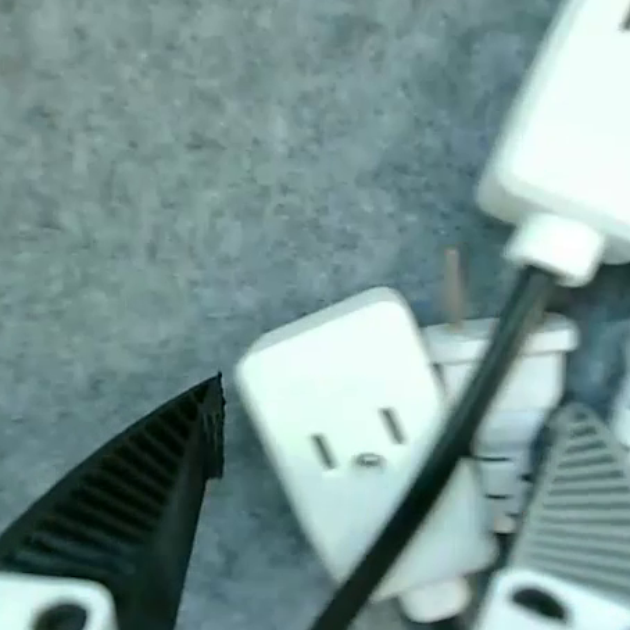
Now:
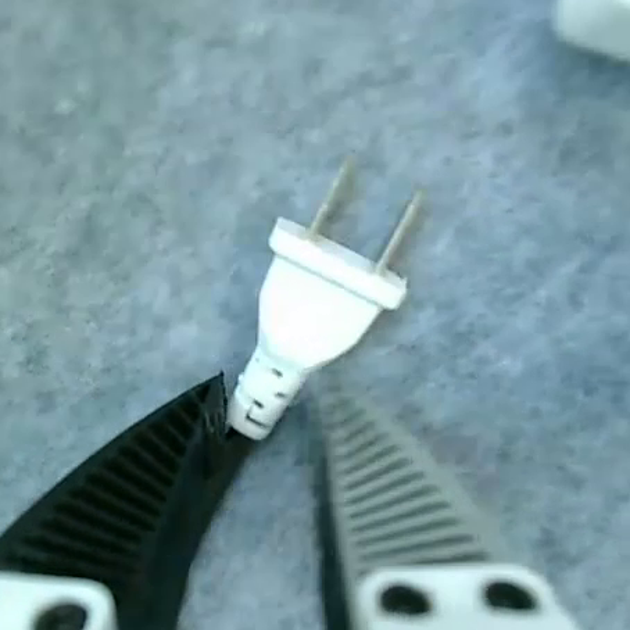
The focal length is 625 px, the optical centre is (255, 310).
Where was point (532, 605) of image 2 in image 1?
on the gripper
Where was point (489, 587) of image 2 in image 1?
on the gripper
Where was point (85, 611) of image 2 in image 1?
on the gripper
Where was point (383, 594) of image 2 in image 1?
on the gripper
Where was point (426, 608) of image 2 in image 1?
on the gripper
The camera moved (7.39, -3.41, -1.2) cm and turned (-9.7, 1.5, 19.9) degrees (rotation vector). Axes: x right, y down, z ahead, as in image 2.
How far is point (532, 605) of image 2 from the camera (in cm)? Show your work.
Match in image 1: it moves with the camera, so can't triangulate
Depth by eye ≈ 7.5 cm
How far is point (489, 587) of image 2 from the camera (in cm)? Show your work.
Match in image 1: it moves with the camera, so can't triangulate
Depth by eye ≈ 7.7 cm
